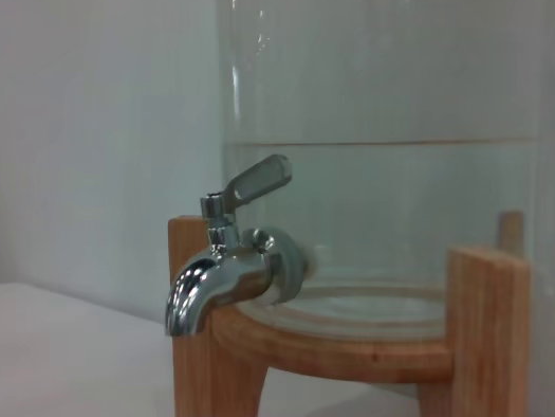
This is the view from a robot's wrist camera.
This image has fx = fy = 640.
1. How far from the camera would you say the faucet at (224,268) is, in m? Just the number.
0.252
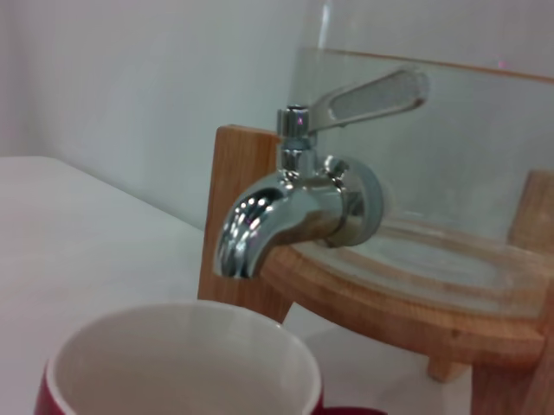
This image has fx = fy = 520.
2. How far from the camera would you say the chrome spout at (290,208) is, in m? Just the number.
0.167
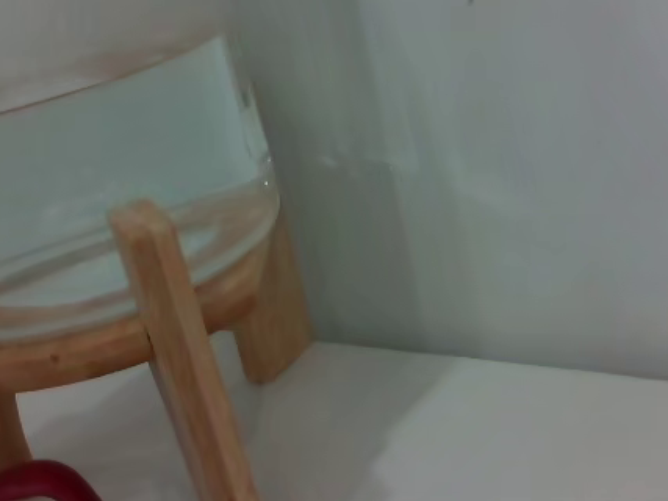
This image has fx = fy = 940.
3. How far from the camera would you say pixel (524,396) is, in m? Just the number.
0.417
